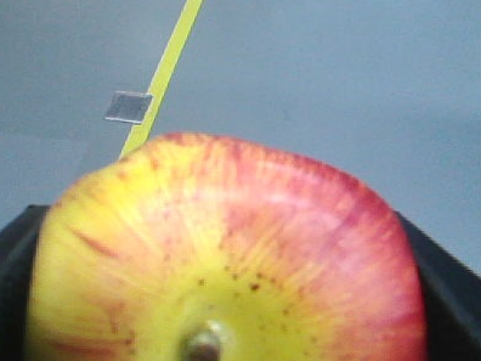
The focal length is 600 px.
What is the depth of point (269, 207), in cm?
9.4
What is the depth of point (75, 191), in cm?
10.0
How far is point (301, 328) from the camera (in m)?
0.089
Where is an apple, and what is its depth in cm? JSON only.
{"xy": [230, 242], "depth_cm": 9.1}
